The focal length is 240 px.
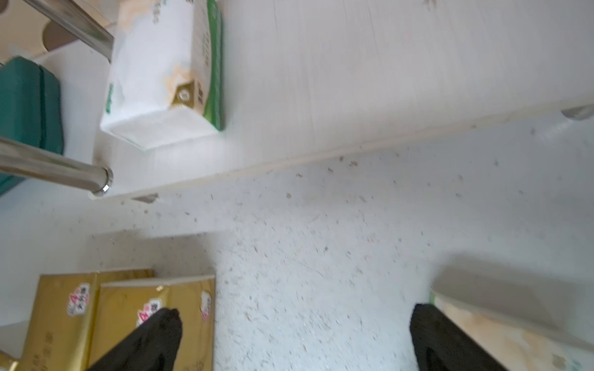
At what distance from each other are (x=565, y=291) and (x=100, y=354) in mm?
389

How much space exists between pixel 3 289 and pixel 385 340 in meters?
0.539

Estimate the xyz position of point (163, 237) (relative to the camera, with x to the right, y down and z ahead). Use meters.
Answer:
(-0.170, 0.061, 0.302)

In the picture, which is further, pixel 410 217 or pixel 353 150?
pixel 410 217

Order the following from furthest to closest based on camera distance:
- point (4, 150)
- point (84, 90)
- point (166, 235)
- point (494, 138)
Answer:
point (84, 90), point (166, 235), point (494, 138), point (4, 150)

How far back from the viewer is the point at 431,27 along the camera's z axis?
208 millimetres

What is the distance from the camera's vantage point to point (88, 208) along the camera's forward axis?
1.140ft

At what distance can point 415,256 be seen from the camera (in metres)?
0.229

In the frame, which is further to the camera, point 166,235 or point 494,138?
point 166,235

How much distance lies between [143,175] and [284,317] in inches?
7.80

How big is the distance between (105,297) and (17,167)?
4.89 inches

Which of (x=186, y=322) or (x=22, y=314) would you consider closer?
(x=186, y=322)

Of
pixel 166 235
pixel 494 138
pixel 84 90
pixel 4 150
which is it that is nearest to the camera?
pixel 4 150

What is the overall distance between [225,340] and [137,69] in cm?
26.0

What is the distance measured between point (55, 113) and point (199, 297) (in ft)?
1.399

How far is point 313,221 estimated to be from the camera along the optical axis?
10.24 inches

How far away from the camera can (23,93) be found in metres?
0.372

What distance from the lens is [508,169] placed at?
8.94 inches

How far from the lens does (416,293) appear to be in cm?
22.1

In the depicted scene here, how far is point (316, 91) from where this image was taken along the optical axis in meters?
0.219

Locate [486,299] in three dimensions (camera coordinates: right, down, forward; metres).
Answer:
(0.158, 0.089, 0.208)

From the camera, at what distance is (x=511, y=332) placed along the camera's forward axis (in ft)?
0.506

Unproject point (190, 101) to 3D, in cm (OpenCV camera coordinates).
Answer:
(-8.4, -6.2, 18.8)
